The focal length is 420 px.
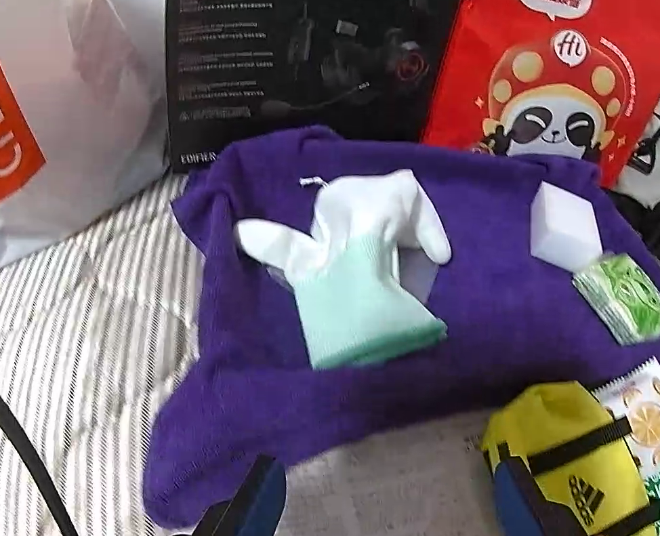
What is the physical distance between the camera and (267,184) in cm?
30.1

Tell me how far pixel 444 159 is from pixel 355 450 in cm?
24.5

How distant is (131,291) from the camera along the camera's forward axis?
24.0cm

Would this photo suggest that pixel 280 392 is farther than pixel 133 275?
No

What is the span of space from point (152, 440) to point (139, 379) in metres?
0.049

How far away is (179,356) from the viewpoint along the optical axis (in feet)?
0.687

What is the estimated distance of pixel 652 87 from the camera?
291 millimetres

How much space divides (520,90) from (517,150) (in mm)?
59

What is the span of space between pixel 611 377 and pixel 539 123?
0.762 ft

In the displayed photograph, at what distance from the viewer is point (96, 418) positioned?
0.179m

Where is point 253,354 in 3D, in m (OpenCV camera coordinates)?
(-0.034, 0.037, 0.178)

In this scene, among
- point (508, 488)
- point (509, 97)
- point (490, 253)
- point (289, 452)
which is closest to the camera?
point (508, 488)

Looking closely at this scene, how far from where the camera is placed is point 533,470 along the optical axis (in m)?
0.146

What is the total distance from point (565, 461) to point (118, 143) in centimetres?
33.9

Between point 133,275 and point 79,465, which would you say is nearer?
point 79,465

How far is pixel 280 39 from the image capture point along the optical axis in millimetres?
270

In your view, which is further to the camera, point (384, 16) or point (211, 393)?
point (384, 16)

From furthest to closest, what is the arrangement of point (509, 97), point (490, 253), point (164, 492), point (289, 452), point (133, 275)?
point (509, 97), point (490, 253), point (133, 275), point (289, 452), point (164, 492)

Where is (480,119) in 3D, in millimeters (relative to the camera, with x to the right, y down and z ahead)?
(122, -132, 324)

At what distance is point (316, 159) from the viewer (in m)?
0.309

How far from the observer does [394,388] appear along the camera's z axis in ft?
0.555

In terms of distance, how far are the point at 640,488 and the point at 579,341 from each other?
0.114 meters

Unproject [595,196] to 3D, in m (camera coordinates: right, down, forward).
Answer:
(0.244, -0.080, 0.333)
